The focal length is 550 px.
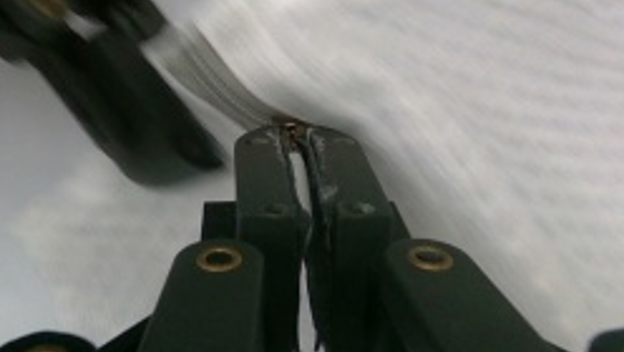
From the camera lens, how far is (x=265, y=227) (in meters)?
0.077

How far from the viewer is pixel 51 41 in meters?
0.098

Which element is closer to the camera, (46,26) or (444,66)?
(46,26)

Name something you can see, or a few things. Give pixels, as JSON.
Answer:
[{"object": "mesh", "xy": [547, 84]}]

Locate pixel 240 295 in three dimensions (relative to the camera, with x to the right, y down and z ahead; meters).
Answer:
(-0.009, 0.014, 0.065)

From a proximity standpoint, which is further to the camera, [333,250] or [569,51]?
[569,51]

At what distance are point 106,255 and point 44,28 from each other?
77 mm

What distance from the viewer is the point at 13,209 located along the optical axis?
0.167 meters

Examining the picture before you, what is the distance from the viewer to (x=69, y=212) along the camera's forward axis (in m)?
0.162

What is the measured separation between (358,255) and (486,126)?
0.079 m

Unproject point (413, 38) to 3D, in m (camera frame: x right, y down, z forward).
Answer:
(0.028, -0.039, 0.156)

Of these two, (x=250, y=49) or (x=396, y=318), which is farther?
(x=250, y=49)

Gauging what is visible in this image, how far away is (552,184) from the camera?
0.442 ft

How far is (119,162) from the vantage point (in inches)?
4.65

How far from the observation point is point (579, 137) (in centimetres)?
13.8

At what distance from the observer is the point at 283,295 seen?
0.079m

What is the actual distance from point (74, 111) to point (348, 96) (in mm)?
60

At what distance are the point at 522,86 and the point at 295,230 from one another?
95 millimetres
